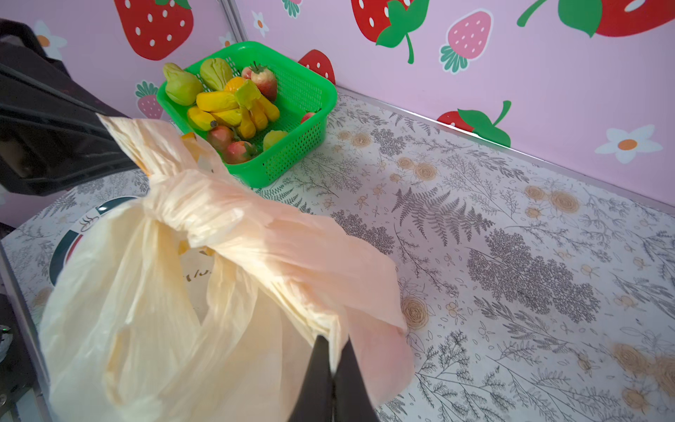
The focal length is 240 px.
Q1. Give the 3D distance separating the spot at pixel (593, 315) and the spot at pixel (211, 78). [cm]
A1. 76.8 centimetres

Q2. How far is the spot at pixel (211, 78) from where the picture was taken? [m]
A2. 0.539 metres

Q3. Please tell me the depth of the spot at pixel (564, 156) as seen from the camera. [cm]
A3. 42.3 centimetres

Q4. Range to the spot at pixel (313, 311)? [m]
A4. 0.090 metres

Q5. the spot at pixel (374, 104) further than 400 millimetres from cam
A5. yes

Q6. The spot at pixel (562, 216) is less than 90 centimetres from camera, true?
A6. yes

